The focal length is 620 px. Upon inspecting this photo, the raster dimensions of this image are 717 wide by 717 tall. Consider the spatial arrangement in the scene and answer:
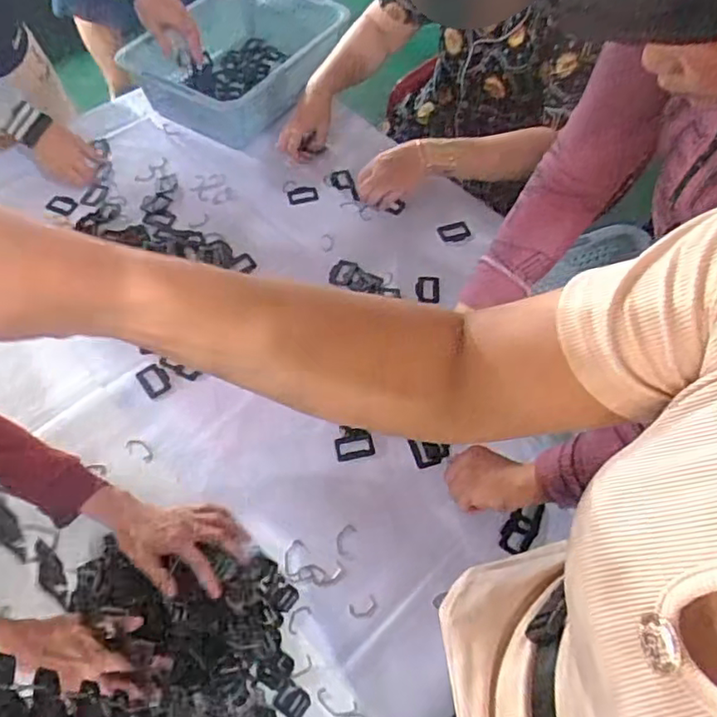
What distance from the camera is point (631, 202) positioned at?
3.194 feet

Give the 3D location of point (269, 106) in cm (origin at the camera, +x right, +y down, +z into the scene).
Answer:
(-16.5, -46.5, 113.6)

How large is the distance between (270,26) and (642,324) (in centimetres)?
133.2

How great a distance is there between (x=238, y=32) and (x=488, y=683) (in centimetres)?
135.0

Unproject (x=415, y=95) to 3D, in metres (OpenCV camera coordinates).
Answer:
(0.120, -0.555, 1.302)

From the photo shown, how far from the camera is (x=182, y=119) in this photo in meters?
1.19

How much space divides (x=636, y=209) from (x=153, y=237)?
791 millimetres

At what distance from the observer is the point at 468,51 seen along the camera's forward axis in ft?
3.61

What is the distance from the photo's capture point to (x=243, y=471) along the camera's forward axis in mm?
813

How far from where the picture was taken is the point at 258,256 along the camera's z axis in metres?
1.03

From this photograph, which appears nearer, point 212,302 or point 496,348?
point 212,302

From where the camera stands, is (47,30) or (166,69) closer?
(166,69)

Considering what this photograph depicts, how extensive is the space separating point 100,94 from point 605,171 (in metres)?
2.17

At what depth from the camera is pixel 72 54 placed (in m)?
2.09

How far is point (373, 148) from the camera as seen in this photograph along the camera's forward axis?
3.913 feet

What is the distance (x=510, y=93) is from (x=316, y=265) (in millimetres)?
455

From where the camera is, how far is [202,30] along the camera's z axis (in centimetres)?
130.1

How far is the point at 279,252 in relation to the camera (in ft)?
3.39

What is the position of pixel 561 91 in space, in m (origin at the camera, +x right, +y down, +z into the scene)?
(0.325, -0.427, 0.986)

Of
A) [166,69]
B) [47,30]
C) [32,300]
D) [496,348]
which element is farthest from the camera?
[47,30]

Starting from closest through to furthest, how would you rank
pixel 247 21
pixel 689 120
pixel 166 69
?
pixel 689 120
pixel 166 69
pixel 247 21

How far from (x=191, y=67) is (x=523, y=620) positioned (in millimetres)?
1124

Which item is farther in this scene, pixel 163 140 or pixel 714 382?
pixel 163 140
